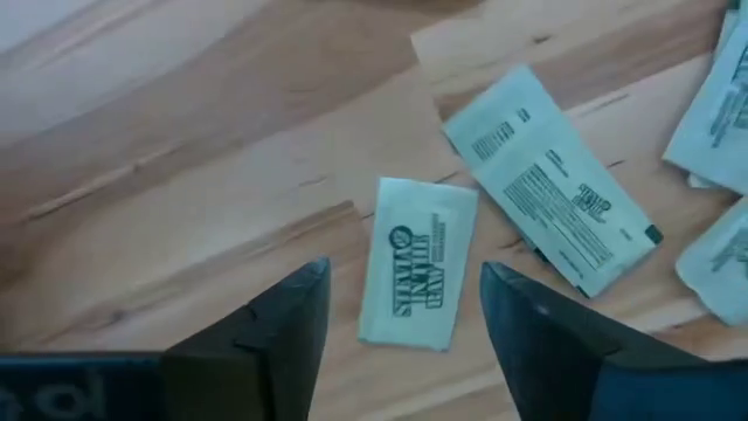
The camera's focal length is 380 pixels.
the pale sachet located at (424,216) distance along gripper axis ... 0.029 meters
